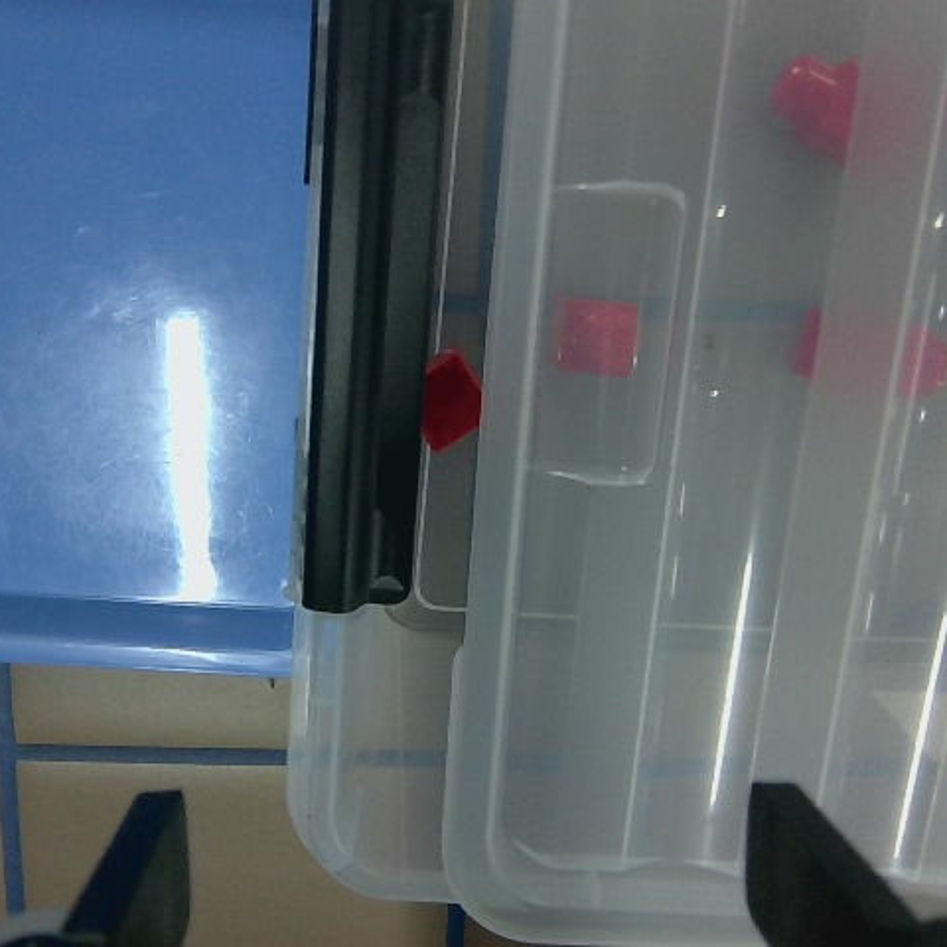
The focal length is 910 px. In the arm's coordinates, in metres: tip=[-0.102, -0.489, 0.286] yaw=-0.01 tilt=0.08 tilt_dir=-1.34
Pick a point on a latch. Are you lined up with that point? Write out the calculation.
Latch: at (367, 294)
Spot straight below the gripper: (408, 485)
Error right in the picture: about -0.015 m
Error up in the picture: about 0.089 m
Picture right, in the arm's axes = (cos(yaw), sin(yaw)) = (cos(-0.01), sin(-0.01)) = (1.000, -0.010)
Picture up, in the arm's axes = (-sin(yaw), cos(yaw)) = (0.010, 1.000)
Move = error right * picture right + error up * picture up = -0.015 * (1.000, -0.010) + 0.089 * (0.010, 1.000) = (-0.014, 0.089) m
Target = tip + move = (-0.102, -0.489) + (-0.014, 0.089) = (-0.116, -0.400) m
Length of the move = sqrt((-0.014)^2 + 0.089^2) = 0.090 m
Lined up (within 0.02 m)? 0.090 >= 0.02, so no
